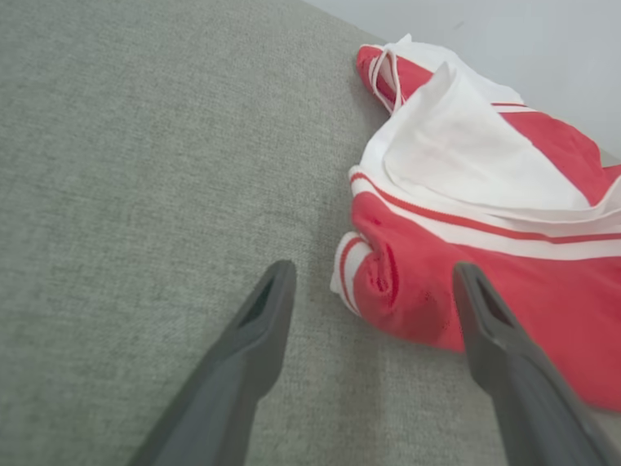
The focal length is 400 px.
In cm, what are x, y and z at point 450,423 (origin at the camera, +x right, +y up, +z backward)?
(4.6, -6.3, -12.2)

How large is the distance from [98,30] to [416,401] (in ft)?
0.631

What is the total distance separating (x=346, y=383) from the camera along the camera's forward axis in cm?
11.8

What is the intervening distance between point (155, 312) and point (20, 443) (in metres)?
0.040

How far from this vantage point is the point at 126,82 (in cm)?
16.3

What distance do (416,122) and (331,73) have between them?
9.2cm

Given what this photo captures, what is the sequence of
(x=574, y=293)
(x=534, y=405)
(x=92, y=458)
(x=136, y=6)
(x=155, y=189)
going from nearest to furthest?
1. (x=534, y=405)
2. (x=92, y=458)
3. (x=155, y=189)
4. (x=574, y=293)
5. (x=136, y=6)

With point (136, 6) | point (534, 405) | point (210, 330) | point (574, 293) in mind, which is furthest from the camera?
point (136, 6)

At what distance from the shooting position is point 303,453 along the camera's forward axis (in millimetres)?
103

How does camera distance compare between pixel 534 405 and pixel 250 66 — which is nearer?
pixel 534 405

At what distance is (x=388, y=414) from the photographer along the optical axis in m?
0.117

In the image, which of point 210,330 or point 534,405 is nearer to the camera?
point 534,405

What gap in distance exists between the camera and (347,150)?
18.7cm

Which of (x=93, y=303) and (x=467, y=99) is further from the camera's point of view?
(x=467, y=99)

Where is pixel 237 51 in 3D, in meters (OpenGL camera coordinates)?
(-0.036, 0.090, -0.207)

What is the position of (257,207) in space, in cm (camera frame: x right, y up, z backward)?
(-1.9, 0.9, -14.6)

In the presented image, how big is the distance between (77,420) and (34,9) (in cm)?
16.5

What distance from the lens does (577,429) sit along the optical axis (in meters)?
0.056

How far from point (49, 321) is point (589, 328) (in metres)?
0.199

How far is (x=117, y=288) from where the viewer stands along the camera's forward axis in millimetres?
113

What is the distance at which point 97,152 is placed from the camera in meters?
0.137

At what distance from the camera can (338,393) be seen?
115 mm

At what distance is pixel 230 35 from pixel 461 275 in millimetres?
182
